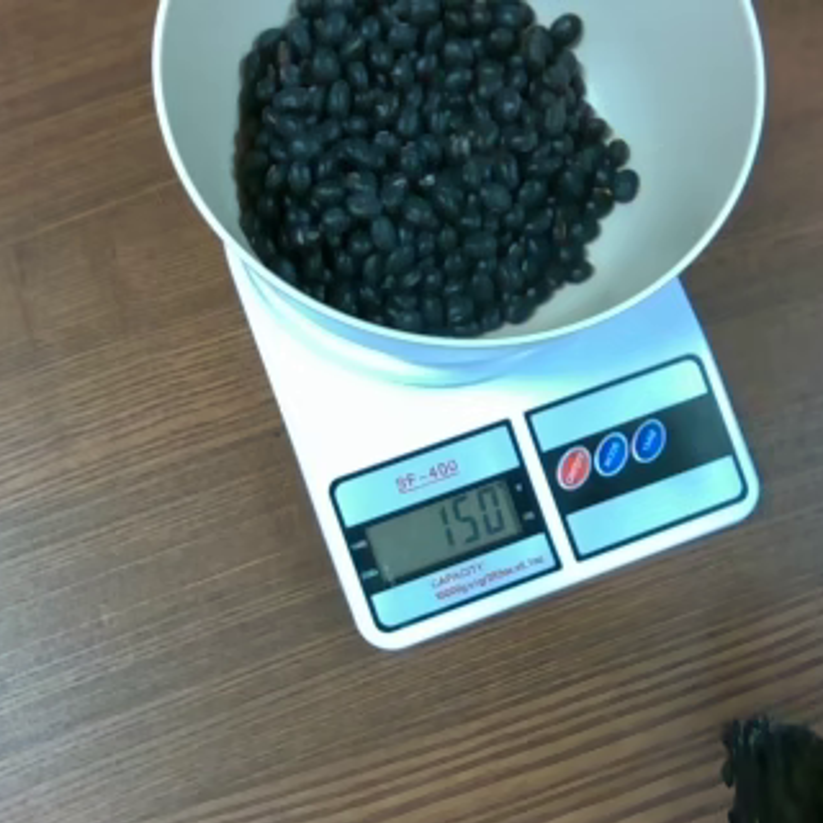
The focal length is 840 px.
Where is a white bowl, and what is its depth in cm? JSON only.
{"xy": [667, 52], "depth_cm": 26.2}
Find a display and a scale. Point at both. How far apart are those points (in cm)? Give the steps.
Display: at (417, 541), depth ≈ 28.9 cm
Scale: at (502, 484), depth ≈ 29.1 cm
Gap in the image plane ≈ 3.5 cm
Depth gap = 29.1 - 28.9 = 0.2 cm
Distance = √(gap in the image plane² + depth gap²) = √(3.5² + 0.2²) = 3.5 cm
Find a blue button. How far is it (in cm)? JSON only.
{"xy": [651, 435], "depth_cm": 29.5}
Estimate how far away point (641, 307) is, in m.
0.299
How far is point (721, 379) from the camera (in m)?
0.321
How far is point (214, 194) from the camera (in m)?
0.244
